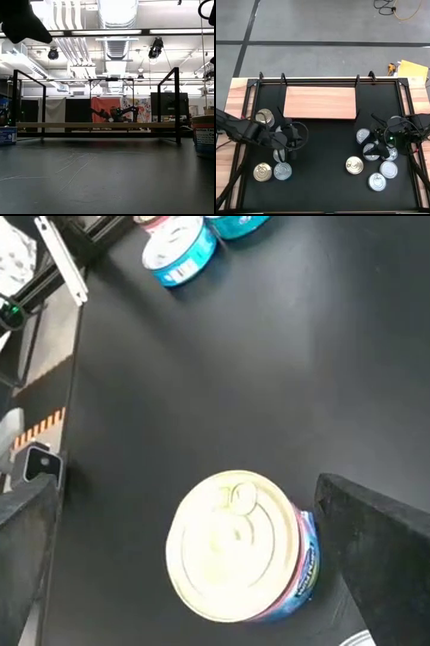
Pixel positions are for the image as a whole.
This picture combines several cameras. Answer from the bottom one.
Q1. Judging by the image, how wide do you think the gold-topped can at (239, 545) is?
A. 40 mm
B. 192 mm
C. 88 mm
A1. C. 88 mm

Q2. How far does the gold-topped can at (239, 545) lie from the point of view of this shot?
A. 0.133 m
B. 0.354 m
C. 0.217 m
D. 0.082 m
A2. C. 0.217 m

